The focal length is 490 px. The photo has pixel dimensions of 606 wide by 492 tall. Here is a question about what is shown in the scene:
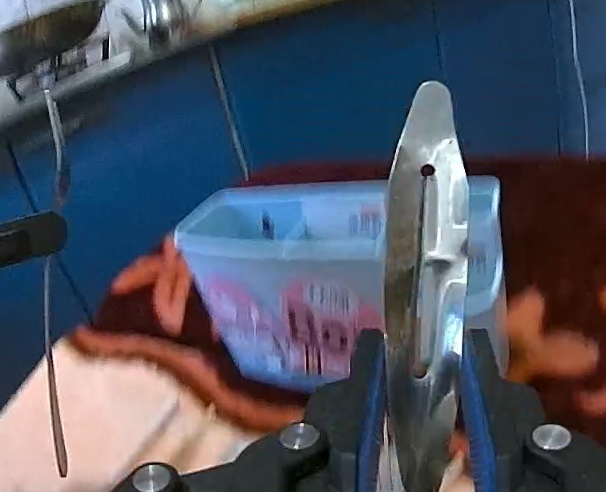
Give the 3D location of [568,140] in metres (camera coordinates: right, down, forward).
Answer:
(0.744, -0.300, 1.223)

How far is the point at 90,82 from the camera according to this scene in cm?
70.2

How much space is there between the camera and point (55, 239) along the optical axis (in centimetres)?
20.9

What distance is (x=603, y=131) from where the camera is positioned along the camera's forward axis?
1285 mm

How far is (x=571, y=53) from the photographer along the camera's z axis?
3.633ft

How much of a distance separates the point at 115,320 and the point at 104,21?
0.95 m

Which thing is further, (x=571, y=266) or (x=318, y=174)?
(x=318, y=174)

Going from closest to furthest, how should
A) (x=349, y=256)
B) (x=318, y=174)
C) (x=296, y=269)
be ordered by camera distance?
(x=349, y=256) < (x=296, y=269) < (x=318, y=174)

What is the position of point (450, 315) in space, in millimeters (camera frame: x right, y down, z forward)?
(34, 16, 110)

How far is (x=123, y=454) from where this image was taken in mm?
298

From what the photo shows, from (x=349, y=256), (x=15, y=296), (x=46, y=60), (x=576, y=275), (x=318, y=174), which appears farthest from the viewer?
(x=46, y=60)

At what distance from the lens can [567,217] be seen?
0.37m

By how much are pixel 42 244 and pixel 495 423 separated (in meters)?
0.20

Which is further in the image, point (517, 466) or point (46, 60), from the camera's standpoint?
point (46, 60)

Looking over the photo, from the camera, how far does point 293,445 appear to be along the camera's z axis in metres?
0.08

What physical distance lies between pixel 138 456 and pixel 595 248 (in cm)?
36.3

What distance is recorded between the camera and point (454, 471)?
222mm

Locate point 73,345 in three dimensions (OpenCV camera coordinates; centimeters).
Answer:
(-22.4, 9.5, 43.0)

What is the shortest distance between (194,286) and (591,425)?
1.157 feet

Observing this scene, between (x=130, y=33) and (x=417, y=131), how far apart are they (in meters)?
1.22

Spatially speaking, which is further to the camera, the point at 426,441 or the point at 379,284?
the point at 379,284

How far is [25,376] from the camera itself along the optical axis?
829 mm
